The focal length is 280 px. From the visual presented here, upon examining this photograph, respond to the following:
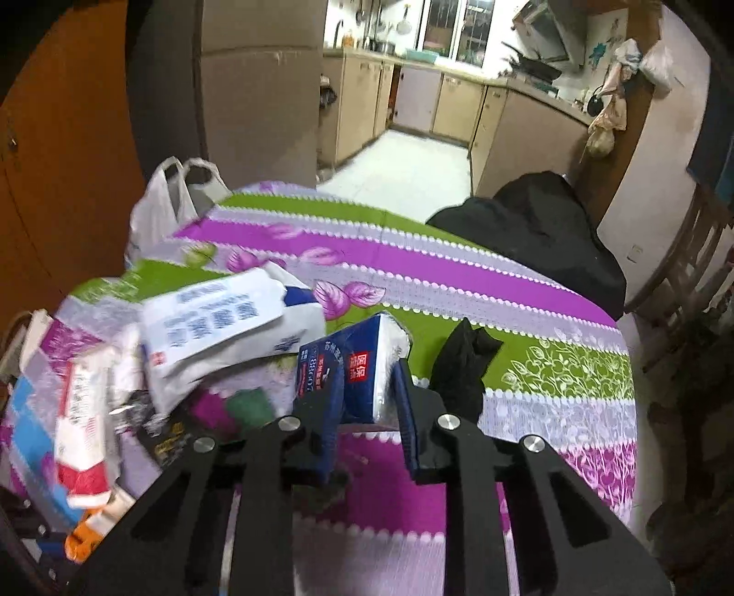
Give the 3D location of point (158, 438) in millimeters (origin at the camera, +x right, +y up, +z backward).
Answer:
(-140, -89, -130)

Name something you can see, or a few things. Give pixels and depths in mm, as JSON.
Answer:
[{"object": "black cloth scrap", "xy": [464, 362], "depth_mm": 165}]

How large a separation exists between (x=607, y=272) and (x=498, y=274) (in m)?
0.93

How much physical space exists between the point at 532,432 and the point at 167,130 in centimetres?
96.5

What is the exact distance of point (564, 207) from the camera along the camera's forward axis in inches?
36.08

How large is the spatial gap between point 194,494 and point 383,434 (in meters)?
0.14

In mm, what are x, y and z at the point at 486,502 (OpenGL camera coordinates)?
(25, -43, -45)

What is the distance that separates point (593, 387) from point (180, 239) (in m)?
0.49

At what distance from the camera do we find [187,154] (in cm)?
56.5

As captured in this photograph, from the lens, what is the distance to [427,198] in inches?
60.29

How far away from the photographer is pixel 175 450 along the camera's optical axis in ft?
0.42

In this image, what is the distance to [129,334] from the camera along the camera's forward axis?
16.9cm

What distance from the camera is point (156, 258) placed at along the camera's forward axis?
10.04 inches

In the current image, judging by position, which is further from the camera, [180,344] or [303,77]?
[303,77]

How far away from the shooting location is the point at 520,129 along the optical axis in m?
1.02

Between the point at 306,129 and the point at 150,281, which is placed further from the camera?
the point at 306,129

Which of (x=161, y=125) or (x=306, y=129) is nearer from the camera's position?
(x=161, y=125)

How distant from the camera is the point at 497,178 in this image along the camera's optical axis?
4.118 ft
